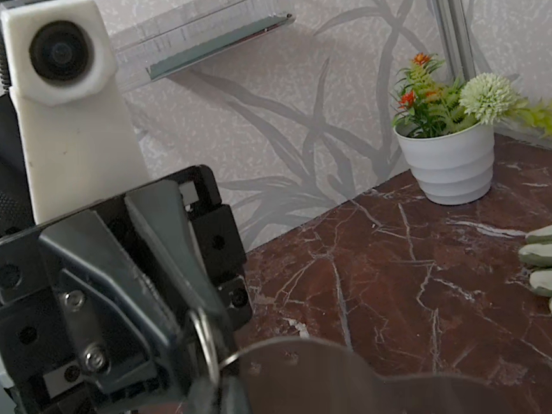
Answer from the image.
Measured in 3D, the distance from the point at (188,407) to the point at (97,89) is 0.114 meters.
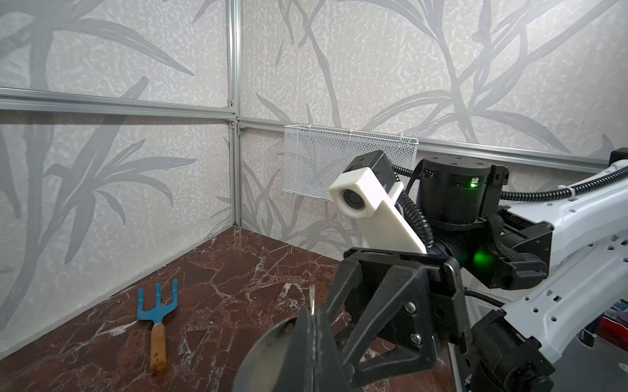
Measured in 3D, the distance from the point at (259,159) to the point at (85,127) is 0.448 meters.
